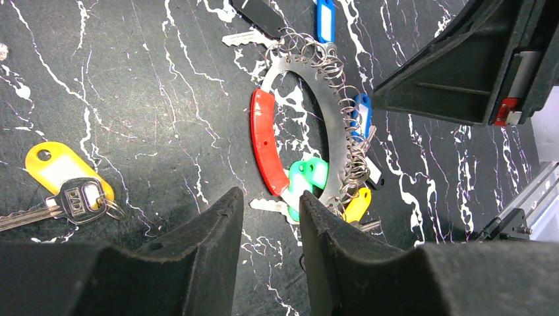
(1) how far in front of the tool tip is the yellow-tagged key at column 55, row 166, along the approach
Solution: 1.2 cm
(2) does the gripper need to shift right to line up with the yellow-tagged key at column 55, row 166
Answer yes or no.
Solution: no
